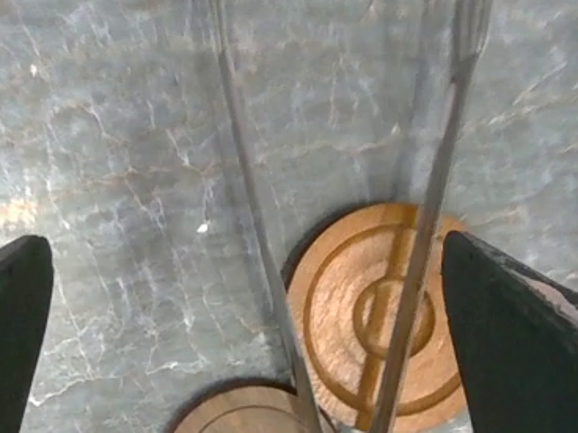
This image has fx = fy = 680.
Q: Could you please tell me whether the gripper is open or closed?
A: The gripper is open.
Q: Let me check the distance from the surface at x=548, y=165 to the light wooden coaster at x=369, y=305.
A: around 120 millimetres
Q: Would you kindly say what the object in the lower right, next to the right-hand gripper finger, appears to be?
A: It appears to be a round wooden coaster.
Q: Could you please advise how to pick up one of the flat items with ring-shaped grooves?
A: Grip it gently by its edges
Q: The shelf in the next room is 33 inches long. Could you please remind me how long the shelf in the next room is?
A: 33 inches
